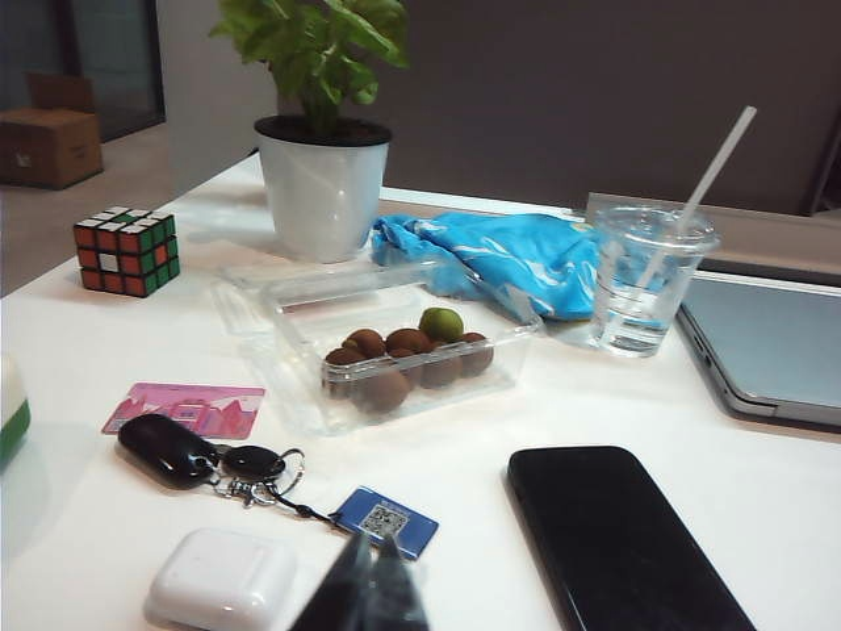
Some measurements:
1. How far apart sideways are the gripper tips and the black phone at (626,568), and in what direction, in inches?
From here, 4 in right.
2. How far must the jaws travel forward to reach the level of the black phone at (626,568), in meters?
Around 0.13 m forward.
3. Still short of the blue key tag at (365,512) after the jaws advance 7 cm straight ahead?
Yes
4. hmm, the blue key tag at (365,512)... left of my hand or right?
Left, that's it.
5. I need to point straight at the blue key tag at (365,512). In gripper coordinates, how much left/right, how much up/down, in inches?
Go 1 in left and 7 in down.
